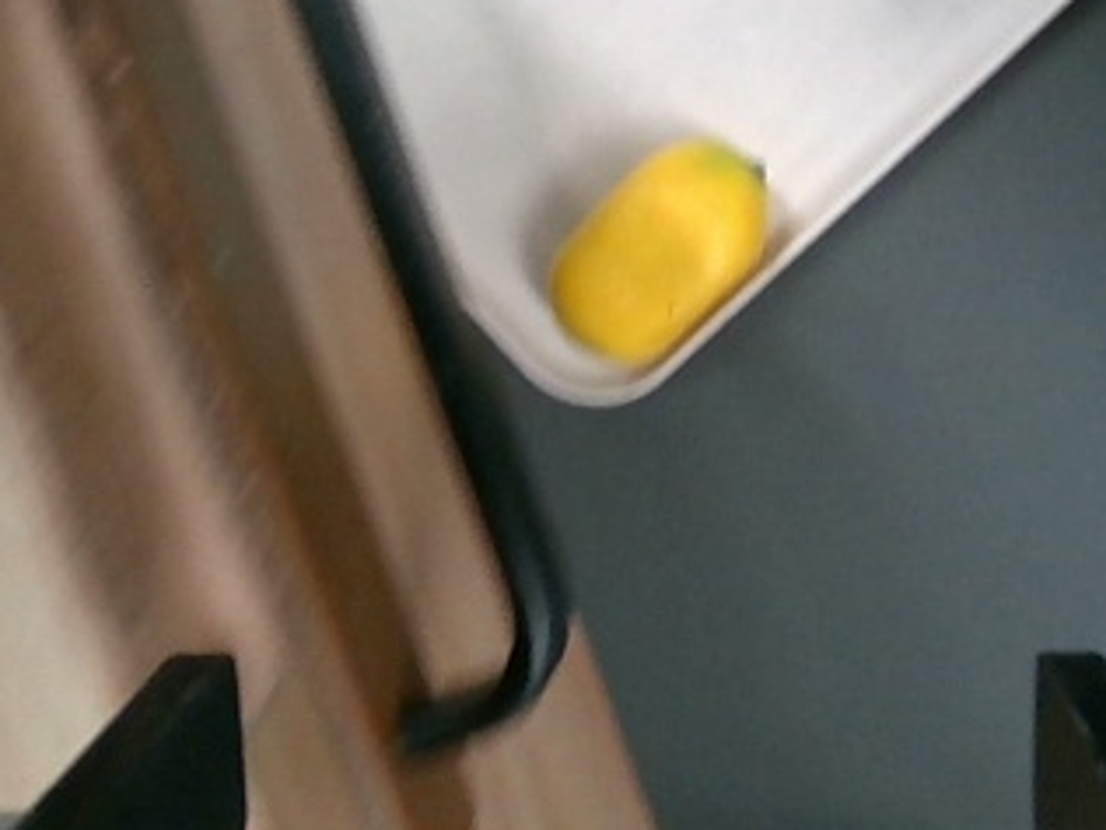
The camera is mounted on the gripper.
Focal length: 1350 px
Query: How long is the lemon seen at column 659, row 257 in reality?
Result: It's about 8.0 centimetres long.
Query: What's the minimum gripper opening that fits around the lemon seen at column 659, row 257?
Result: Roughly 4.9 centimetres.
